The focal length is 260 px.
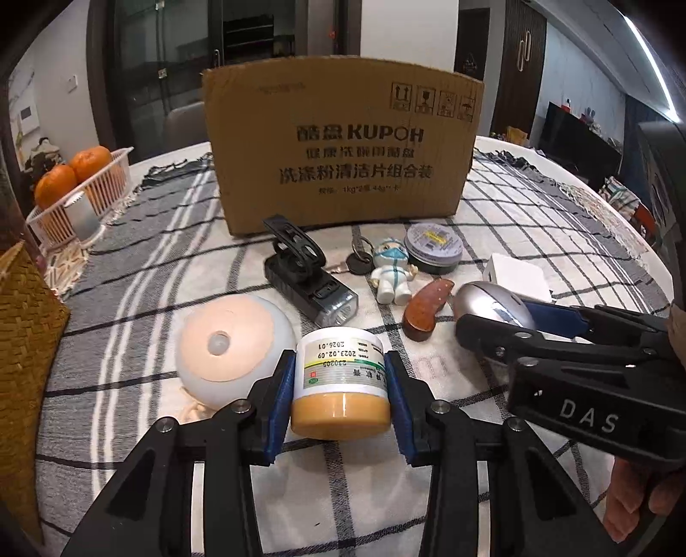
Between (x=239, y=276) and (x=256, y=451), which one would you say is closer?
(x=256, y=451)

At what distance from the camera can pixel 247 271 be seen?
0.655ft

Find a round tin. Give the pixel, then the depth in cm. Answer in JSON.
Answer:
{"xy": [433, 249], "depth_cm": 19.3}

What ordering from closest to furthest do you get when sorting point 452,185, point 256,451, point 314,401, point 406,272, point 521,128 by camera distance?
point 256,451 < point 314,401 < point 406,272 < point 452,185 < point 521,128

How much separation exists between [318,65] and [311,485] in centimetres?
24.7

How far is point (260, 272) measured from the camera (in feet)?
0.65

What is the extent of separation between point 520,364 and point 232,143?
0.690ft

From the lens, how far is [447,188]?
0.744 ft

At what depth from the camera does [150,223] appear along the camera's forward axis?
0.26 m

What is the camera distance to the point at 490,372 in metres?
0.14

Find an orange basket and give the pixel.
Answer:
(82, 193)

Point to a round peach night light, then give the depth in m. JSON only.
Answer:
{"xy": [234, 347], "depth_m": 0.117}

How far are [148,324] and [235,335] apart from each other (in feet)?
0.33

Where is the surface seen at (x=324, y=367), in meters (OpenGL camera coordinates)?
(-0.006, -0.028, -0.095)

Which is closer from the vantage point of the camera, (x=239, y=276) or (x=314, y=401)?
(x=314, y=401)

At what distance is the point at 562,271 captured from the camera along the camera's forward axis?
0.698ft

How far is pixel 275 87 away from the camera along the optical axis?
13.6 centimetres

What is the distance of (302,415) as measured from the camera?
0.286ft

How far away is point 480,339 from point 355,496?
0.10m

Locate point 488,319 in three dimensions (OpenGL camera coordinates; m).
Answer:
(0.074, -0.014, -0.117)

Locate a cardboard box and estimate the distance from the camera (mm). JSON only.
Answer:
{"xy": [343, 159], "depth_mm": 189}

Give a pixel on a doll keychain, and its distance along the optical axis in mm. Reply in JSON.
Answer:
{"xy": [392, 274], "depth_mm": 175}

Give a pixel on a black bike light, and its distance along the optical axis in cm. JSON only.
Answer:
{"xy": [309, 279], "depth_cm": 16.4}
